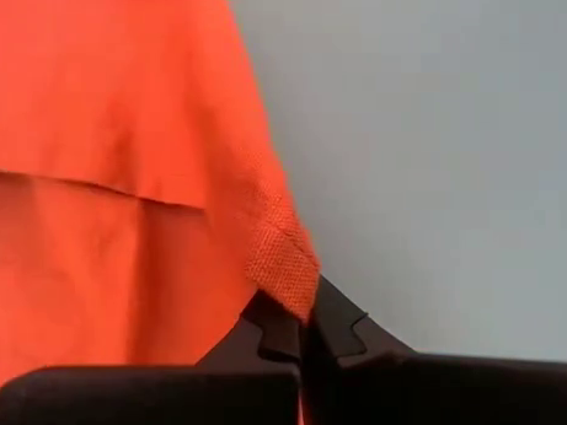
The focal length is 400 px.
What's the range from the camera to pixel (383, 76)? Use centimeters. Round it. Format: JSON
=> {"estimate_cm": 17}
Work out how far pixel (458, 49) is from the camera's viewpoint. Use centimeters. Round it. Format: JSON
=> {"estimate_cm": 17}
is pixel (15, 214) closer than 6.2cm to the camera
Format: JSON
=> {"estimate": false}
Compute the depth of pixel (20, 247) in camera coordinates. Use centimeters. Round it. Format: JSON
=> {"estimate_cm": 15}
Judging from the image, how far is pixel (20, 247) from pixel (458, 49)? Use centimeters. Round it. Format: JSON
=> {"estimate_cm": 20}
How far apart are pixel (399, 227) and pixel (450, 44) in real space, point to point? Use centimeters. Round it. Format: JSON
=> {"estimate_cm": 8}
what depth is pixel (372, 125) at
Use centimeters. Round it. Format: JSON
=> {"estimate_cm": 17}
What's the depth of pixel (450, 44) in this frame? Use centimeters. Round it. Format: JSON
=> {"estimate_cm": 17}
